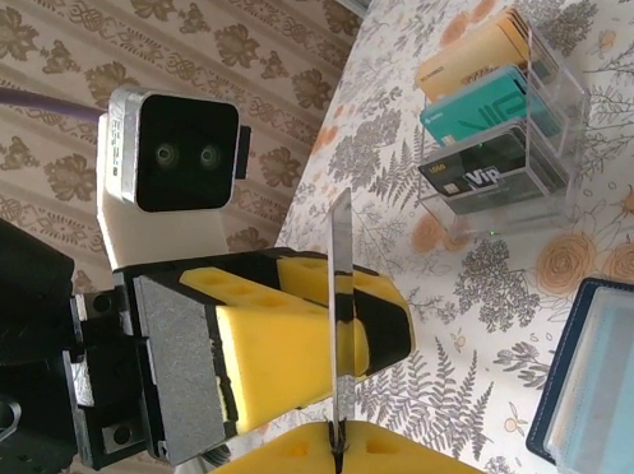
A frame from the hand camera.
From the camera's viewpoint, the closer of point (560, 100) and point (38, 344) is point (38, 344).
From the camera's viewpoint, the closer of point (452, 78) and point (35, 450) is point (35, 450).
From the camera's viewpoint, the closer of point (250, 319) and point (59, 42) is point (250, 319).
From the viewpoint of this photo, point (347, 376) is 0.09 meters away.
